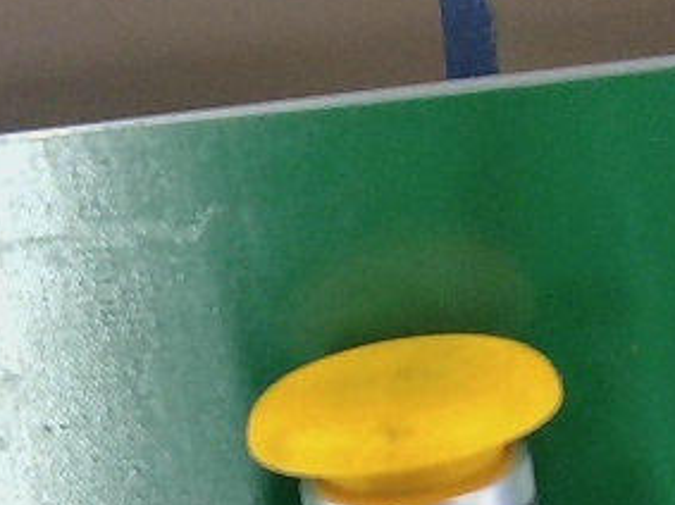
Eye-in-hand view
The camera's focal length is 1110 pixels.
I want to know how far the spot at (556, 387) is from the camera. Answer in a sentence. The spot at (556, 387) sits about 149 mm away.
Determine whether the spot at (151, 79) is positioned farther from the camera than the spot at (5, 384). Yes.
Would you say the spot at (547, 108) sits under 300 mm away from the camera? Yes.
